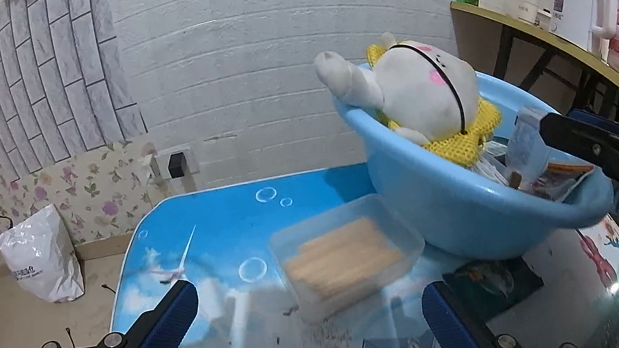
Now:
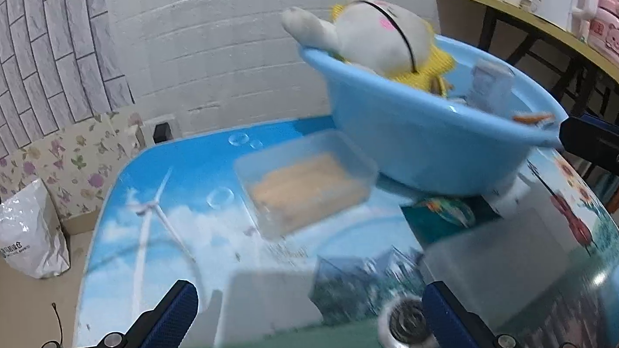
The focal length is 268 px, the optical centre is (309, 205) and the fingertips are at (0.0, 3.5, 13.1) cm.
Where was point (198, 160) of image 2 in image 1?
[223, 219]
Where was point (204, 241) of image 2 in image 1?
[239, 321]
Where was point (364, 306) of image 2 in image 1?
out of view
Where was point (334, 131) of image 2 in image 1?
[373, 196]
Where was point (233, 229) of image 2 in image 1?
[270, 309]
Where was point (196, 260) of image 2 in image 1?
[232, 343]
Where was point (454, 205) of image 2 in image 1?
[495, 271]
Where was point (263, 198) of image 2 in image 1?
[301, 275]
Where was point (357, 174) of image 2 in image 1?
[400, 245]
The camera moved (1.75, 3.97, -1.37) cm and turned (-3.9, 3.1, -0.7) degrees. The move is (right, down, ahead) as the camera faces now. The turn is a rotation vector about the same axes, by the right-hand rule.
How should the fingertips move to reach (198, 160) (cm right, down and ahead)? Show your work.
Match in image 1: (223, 219)
Lens distortion: too large to triangulate
Estimated depth ≈ 24.0 cm
Right of the camera ≈ -10.6 cm
Down from the camera ≈ -4.4 cm
Offset = (right, down, depth) - fingertips = (-10.6, -4.4, 24.0) - (0.0, 3.5, 13.1) = (-10.6, -7.9, 10.9) cm
Is that point where the fingertips would close? no
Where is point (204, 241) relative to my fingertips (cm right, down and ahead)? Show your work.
Match in image 1: (239, 321)
Lens distortion: too large to triangulate
Estimated depth ≈ 17.6 cm
Right of the camera ≈ -7.3 cm
Down from the camera ≈ 2.5 cm
Offset = (right, down, depth) - fingertips = (-7.3, 2.5, 17.6) - (0.0, 3.5, 13.1) = (-7.3, -1.0, 4.5) cm
Is that point where the fingertips would close? no
